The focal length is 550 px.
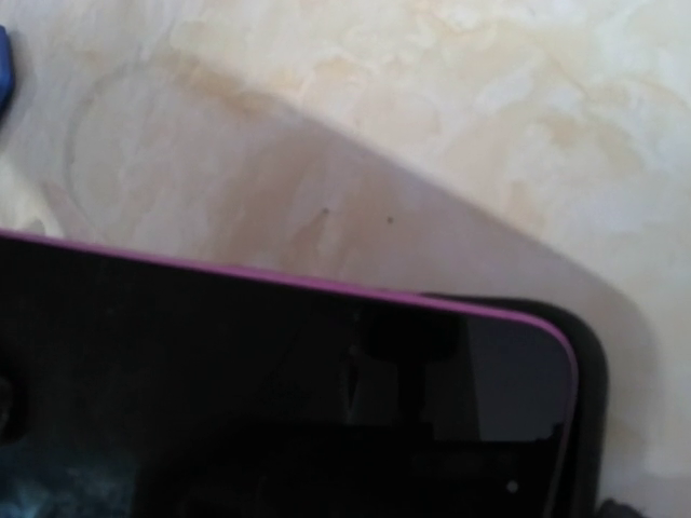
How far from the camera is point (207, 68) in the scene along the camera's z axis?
17.8 centimetres

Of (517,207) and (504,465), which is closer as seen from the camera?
(504,465)

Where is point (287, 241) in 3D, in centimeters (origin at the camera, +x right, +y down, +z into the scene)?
(-1.4, -0.5, 14.8)

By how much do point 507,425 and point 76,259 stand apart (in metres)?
0.088

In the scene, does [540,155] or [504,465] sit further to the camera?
[540,155]

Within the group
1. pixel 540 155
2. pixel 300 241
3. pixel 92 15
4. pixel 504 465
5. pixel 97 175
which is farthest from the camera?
pixel 92 15

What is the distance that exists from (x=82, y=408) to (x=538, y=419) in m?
0.086

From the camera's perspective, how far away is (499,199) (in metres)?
0.116

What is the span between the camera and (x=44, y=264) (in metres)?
0.105

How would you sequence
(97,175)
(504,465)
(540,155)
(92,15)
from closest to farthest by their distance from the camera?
(504,465) < (540,155) < (97,175) < (92,15)

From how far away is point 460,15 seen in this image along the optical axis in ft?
0.412

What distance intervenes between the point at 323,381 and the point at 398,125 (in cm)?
6.8

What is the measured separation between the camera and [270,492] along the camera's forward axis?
9.5 centimetres

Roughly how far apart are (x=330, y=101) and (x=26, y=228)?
183 mm

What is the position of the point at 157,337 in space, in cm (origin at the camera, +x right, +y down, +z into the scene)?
(-3.5, 1.5, 10.2)

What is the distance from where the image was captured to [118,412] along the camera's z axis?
0.101 meters

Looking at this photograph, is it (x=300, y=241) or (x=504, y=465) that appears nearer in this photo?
(x=504, y=465)

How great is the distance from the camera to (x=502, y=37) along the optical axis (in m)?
0.119

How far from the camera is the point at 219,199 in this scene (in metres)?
0.166

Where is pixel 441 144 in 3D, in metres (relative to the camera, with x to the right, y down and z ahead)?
(0.023, -0.027, 0.125)

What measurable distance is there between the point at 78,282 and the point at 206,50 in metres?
0.108

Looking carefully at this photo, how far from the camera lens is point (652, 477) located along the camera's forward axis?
0.091 metres

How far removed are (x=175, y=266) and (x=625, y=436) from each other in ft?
0.302
